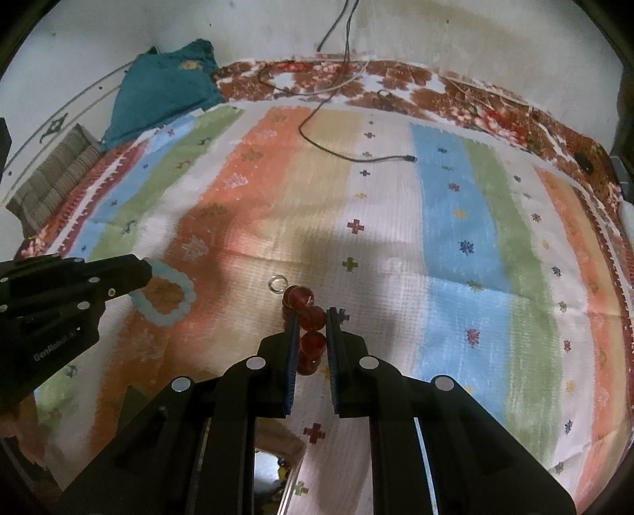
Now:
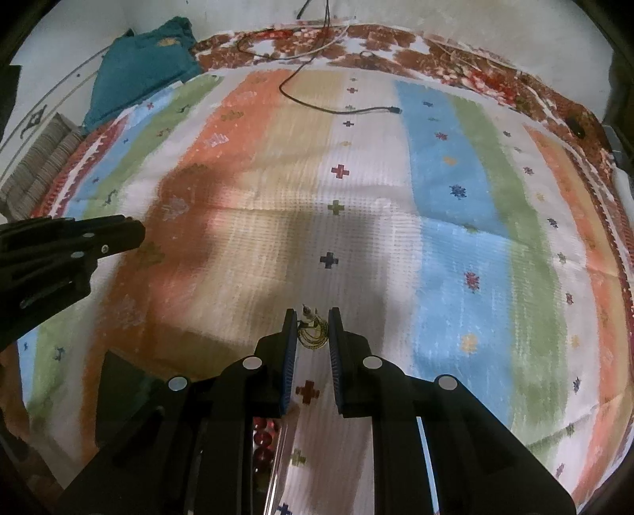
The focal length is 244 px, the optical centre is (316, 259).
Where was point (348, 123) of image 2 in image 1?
[364, 172]
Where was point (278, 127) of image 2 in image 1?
[297, 173]
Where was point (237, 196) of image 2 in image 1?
[256, 245]
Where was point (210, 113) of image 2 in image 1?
[230, 150]
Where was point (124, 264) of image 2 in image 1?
[144, 299]
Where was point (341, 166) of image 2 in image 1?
[356, 221]
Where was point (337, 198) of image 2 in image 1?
[351, 255]
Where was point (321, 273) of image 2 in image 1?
hidden
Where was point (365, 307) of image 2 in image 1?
hidden
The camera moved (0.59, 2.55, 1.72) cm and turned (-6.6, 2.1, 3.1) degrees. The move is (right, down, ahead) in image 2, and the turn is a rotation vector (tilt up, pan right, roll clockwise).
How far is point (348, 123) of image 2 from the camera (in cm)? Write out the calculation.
Same point in image 1: (364, 172)
Lens distortion: too large to triangulate
Depth by eye ≈ 31.1 cm
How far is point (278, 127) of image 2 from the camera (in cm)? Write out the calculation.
Same point in image 1: (297, 173)
Lens distortion: too large to triangulate
Depth by eye ≈ 31.1 cm
